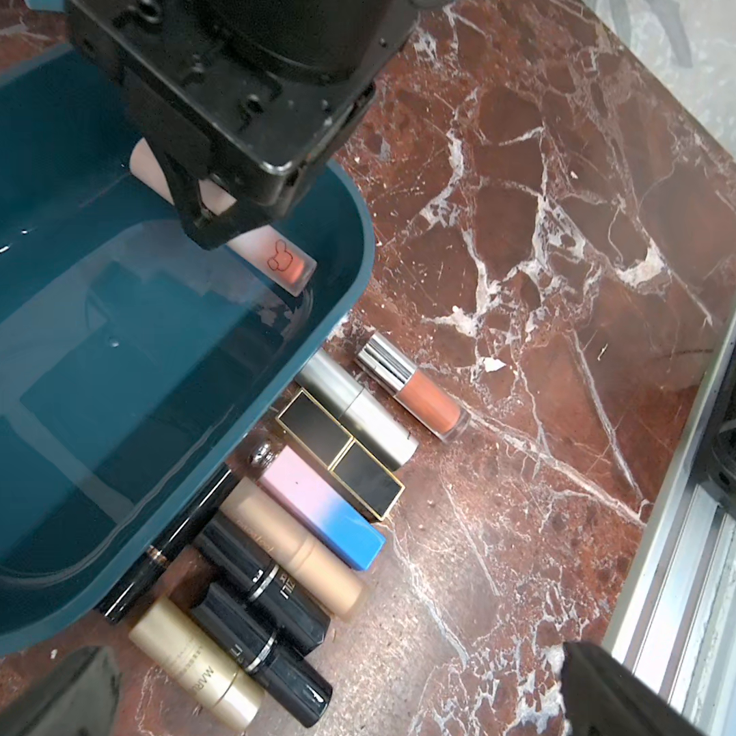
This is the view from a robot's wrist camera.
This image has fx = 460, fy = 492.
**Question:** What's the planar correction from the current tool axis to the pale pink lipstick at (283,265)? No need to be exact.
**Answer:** In the gripper frame, pointing the fingers straight at the pale pink lipstick at (283,265) calls for a shift of 3 cm left and 4 cm up.

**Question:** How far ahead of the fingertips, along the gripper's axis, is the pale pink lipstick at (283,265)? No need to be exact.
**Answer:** Still 19 cm.

